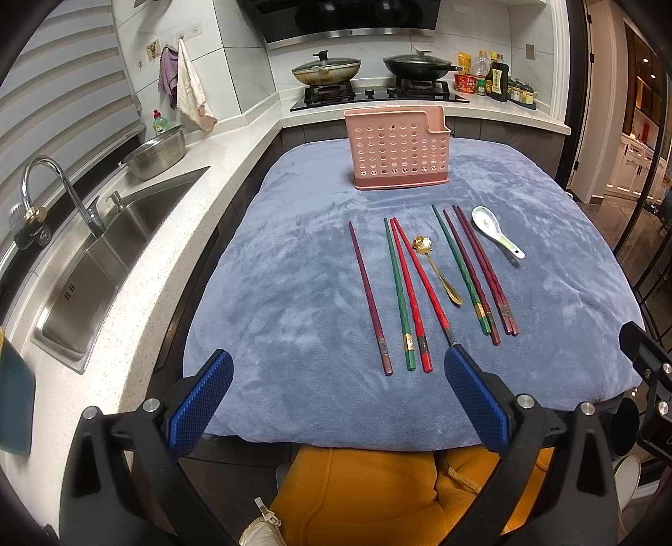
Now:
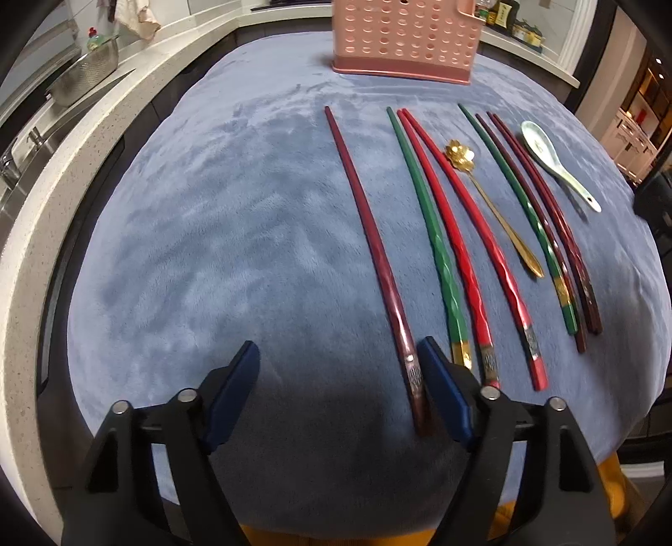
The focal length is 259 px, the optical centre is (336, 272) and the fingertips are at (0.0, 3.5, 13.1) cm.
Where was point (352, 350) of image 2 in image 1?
[356, 338]
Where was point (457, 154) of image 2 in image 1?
[419, 244]
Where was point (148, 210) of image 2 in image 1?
[255, 278]
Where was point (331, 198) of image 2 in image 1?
[350, 275]
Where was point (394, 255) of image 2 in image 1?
[378, 299]
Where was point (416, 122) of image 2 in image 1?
[400, 227]
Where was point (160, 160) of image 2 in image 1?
[256, 249]
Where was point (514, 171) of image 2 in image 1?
[459, 246]
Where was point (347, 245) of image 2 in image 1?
[357, 296]
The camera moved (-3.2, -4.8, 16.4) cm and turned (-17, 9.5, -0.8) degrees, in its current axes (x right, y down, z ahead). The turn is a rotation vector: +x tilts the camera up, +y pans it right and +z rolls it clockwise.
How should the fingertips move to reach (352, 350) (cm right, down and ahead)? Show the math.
Match in image 1: (356, 338)
Lens distortion: small
Without the rotation = (356, 338) rotated by (17, -9.5, 0.8) degrees = (312, 260)
Shift in y = 260 − 350 = -90 px
Pixels from centre = 260 − 272 = -12 px
Depth = (focal length × move down − pixels from centre × move ahead) / shift = (259 × (-4.8) − (-12) × 16.4) / (-90) = (-1243.2 − (-196.8)) / (-90) = -1046.4 / (-90) = 11.6 cm
Right of the camera = (x − centre x) × depth / focal length = (352 − 336) × 11.6 / 259 = 0.7 cm
Down from the camera = (y − centre y) × depth / focal length = (350 − 272) × 11.6 / 259 = 3.5 cm
Offset = (right, down, depth) − fingertips = (0.7, 3.5, 11.6) − (0.0, 3.5, 13.1) = (0.7, 0.0, -1.5) cm
Between the fingers? yes
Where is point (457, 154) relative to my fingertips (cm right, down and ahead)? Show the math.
Match in image 1: (419, 244)
Lens distortion: too large to triangulate
Estimated depth ≈ 16.3 cm
Right of the camera ≈ 9.0 cm
Down from the camera ≈ -8.8 cm
Offset = (right, down, depth) − fingertips = (9.0, -8.8, 16.3) − (0.0, 3.5, 13.1) = (9.0, -12.3, 3.2) cm
Between the fingers? no
